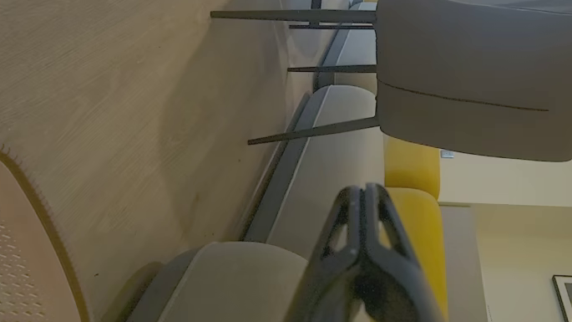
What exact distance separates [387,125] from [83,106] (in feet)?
2.431

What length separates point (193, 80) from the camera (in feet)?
3.195

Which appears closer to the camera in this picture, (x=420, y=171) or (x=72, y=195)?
(x=72, y=195)

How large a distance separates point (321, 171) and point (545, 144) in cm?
69.0

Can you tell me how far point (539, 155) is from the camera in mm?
935

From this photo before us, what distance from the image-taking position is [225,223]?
3.785 ft

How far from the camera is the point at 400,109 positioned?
1060 millimetres

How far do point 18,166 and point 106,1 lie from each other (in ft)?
1.328

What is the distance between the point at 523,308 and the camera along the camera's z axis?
6.843 ft

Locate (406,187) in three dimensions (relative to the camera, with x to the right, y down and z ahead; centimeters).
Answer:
(67.5, 15.0, 224.5)

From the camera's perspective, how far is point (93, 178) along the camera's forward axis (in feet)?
2.352

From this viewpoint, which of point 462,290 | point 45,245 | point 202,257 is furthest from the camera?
point 462,290

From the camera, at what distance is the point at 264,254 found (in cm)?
77.5

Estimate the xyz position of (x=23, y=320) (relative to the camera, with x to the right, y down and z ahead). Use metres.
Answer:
(-0.280, 0.172, 0.505)

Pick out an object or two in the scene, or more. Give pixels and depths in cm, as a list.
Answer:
- grey chair (492,74): 86.2 cm
- basket (37,258): 47.5 cm

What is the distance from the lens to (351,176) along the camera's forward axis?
131.5 cm

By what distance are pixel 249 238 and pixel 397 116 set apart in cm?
52.6

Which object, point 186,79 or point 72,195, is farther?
point 186,79
